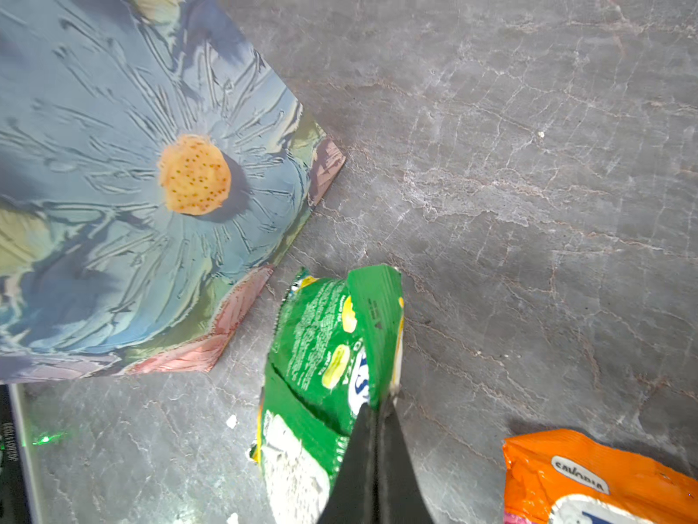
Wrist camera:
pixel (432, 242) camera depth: 0.208 m
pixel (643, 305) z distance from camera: 0.148 m
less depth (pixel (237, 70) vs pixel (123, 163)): Pixel (123, 163)
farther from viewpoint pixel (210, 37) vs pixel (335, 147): Pixel (335, 147)
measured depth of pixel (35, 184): 0.104 m
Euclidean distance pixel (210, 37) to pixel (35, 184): 0.090 m
